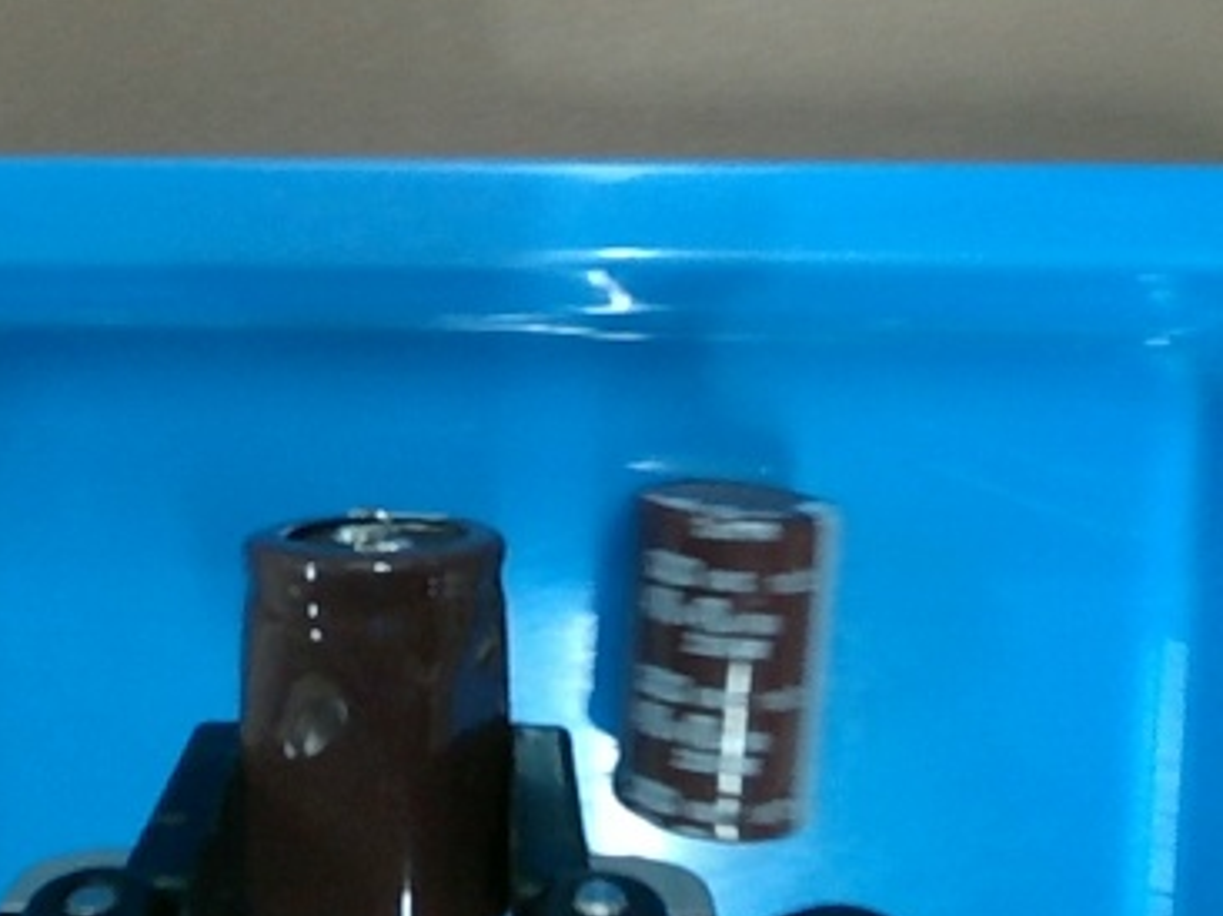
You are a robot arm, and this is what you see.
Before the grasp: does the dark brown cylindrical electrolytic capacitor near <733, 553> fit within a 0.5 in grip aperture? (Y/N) N
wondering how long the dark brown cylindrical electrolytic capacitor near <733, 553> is 1.9 in
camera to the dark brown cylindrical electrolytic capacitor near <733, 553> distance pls 6.9 in
